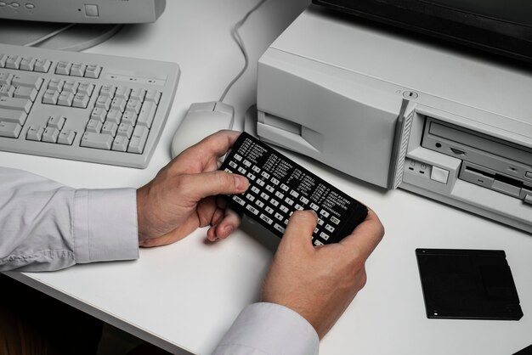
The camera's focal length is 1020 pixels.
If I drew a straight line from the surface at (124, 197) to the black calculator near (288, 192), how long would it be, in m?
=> 0.163 meters
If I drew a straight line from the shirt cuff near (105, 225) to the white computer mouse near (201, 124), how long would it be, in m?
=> 0.168 meters
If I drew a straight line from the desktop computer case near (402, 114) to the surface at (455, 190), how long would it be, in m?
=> 0.108 meters
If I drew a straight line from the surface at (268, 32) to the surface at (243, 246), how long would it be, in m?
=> 0.355 meters
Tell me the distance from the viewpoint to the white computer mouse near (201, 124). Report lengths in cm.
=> 109.8 centimeters
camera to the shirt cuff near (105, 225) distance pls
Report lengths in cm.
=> 100.2 centimeters
